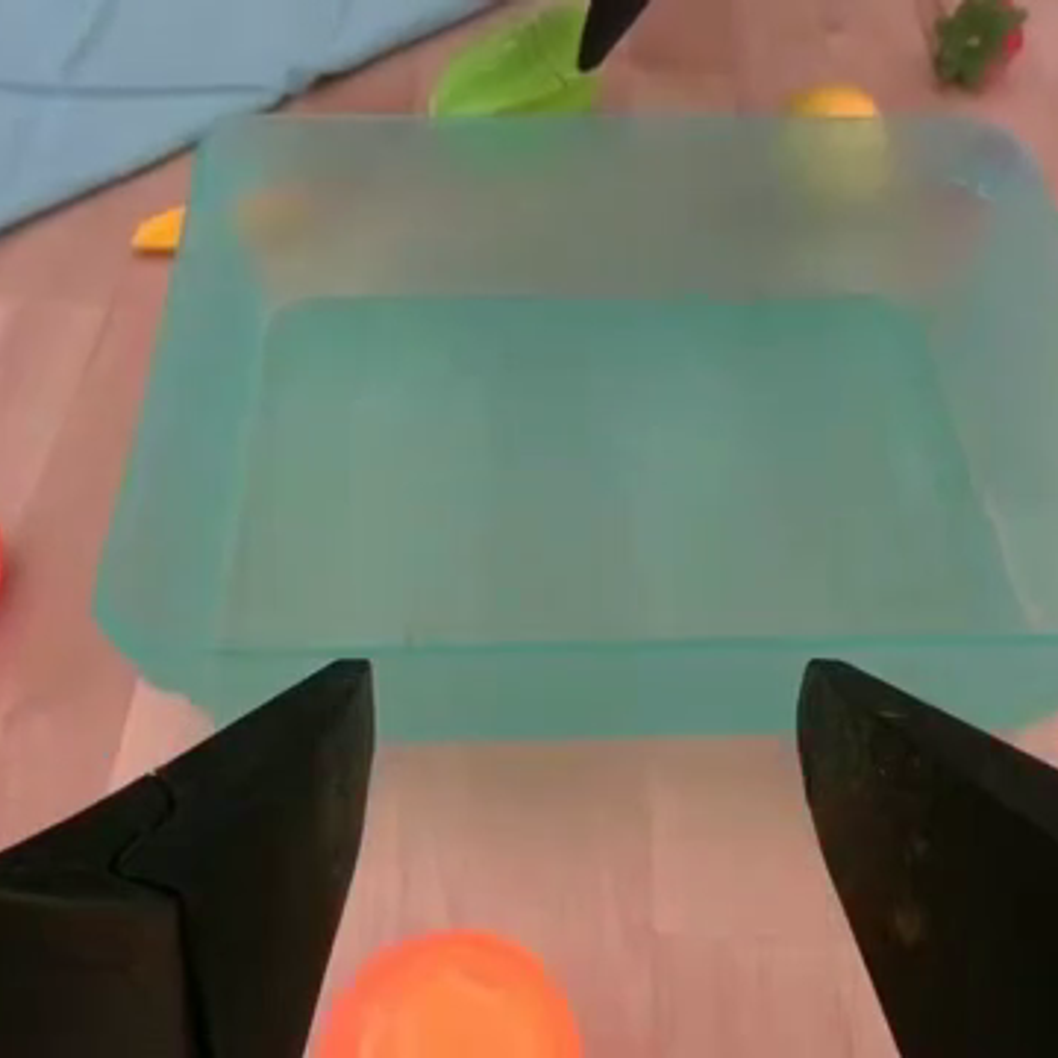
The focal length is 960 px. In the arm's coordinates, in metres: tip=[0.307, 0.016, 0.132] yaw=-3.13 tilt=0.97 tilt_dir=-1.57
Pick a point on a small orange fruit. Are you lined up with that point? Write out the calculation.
Small orange fruit: pixel (454, 994)
Where the gripper would land if lowered vertically: (540, 966)
Offset right in the picture ~ -0.019 m
Offset up in the picture ~ -0.013 m
Picture right, in the arm's axes = (cos(yaw), sin(yaw)) = (cos(-3.13), sin(-3.13)) = (-1.000, -0.012)
Picture up, in the arm's axes = (-sin(yaw), cos(yaw)) = (0.012, -1.000)
Move = offset right * picture right + offset up * picture up = -0.019 * (-1.000, -0.012) + (-0.013) * (0.012, -1.000) = (0.019, 0.013) m
New position = tip + move = (0.307, 0.016) + (0.019, 0.013) = (0.326, 0.029) m
Distance to move = sqrt(0.019**2 + 0.013**2) = 0.023 m
Lined up (within 0.02 m)? 0.023 >= 0.02, so no
